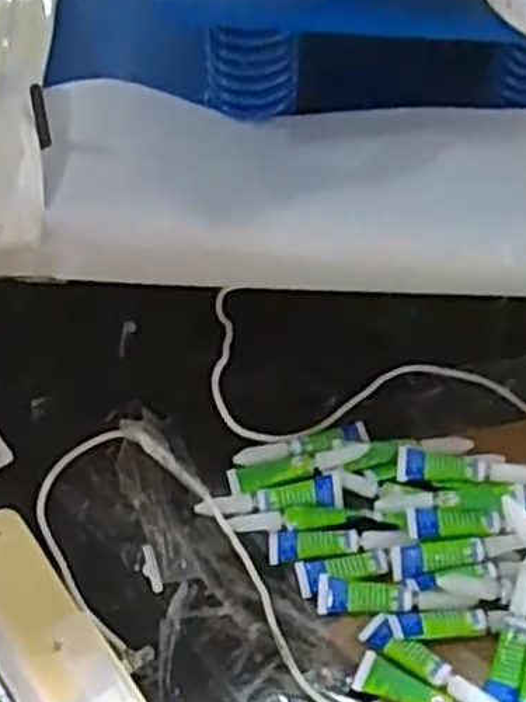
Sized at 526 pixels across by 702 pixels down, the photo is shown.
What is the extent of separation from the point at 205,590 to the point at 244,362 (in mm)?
159

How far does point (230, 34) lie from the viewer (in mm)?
429

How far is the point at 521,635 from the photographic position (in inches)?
17.81

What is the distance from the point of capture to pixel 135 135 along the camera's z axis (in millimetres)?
439

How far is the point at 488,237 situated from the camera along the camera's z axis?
437mm

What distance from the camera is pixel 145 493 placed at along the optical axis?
0.513 m

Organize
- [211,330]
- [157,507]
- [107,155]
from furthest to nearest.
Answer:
[211,330] > [157,507] > [107,155]

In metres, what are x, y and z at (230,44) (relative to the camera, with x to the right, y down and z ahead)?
(-0.015, -0.143, 0.434)

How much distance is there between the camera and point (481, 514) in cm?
49.2

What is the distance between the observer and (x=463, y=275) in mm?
453

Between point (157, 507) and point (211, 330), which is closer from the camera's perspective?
point (157, 507)

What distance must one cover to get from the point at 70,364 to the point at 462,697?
30.1 cm

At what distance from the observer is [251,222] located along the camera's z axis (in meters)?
0.433

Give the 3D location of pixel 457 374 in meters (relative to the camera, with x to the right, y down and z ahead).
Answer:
(0.124, 0.015, 0.580)

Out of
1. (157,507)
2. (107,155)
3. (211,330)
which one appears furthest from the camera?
(211,330)

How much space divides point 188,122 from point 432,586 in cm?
26.8

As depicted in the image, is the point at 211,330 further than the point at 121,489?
Yes

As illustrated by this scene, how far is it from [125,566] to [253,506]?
0.256 ft

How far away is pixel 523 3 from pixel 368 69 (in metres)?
0.079

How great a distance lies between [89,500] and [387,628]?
0.587ft

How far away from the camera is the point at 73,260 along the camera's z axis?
1.466ft

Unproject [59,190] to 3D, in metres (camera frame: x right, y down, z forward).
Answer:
(-0.094, -0.074, 0.424)
